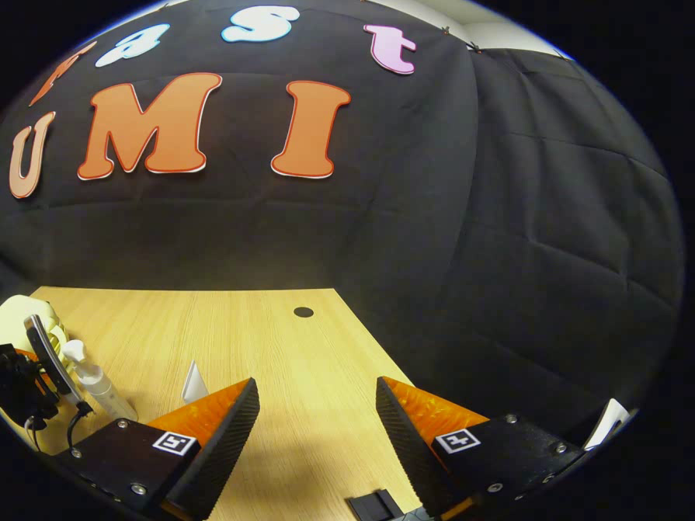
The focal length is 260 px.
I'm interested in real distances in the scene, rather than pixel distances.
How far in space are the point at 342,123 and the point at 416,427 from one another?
0.682 meters

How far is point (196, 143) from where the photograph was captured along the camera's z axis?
0.431m

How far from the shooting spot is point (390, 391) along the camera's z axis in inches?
4.76

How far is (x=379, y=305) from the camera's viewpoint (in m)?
0.849

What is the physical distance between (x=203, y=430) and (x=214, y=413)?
1.7 cm

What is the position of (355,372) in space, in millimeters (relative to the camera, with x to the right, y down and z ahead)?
(21, 244, 438)

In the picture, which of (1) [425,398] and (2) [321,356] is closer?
(1) [425,398]

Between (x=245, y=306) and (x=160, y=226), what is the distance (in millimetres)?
329

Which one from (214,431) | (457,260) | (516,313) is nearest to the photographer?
(214,431)

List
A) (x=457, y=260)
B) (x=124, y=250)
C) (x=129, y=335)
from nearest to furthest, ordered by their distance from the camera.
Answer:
(x=129, y=335), (x=124, y=250), (x=457, y=260)

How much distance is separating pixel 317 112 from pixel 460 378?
100.3 centimetres

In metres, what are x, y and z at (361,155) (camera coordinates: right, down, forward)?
(0.046, -0.322, 0.624)

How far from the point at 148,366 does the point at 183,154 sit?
0.524 meters

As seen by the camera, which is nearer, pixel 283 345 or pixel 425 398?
pixel 425 398

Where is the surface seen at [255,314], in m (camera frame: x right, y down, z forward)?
(-0.224, 0.152, 0.572)

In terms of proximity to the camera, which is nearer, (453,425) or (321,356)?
(453,425)

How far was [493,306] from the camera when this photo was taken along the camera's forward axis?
637mm

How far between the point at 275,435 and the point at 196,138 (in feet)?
2.209

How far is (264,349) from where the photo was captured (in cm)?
45.8

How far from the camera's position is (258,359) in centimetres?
42.5

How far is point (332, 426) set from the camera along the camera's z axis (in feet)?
0.993

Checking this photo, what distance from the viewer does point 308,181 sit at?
59.9cm

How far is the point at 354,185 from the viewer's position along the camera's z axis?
658 mm
